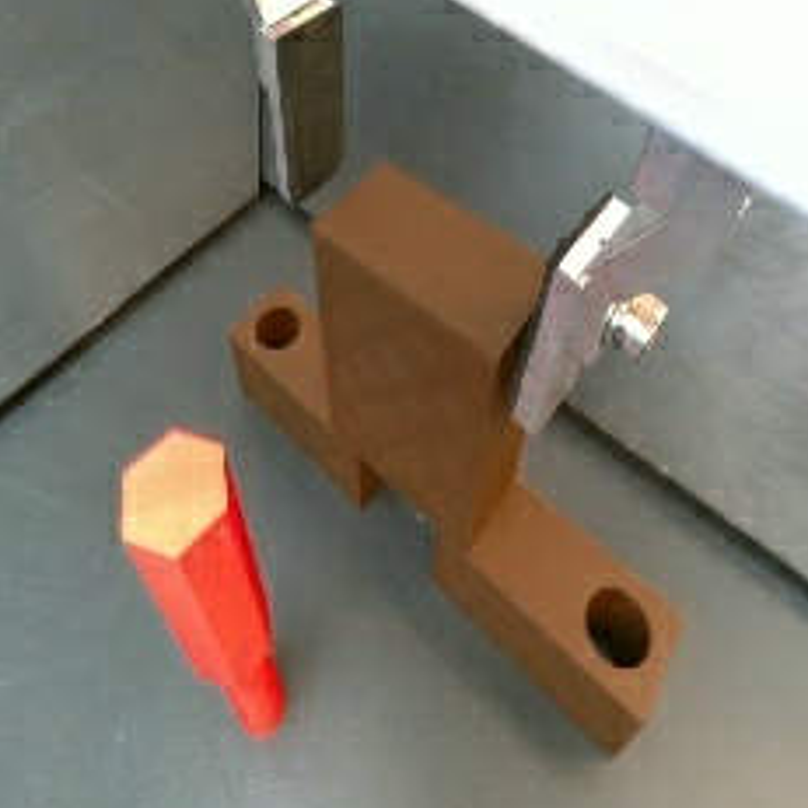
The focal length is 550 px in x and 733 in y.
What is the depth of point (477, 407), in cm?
13.5
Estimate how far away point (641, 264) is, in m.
0.100
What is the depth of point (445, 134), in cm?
26.6
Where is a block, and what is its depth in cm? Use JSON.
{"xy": [183, 533], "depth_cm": 10.3}
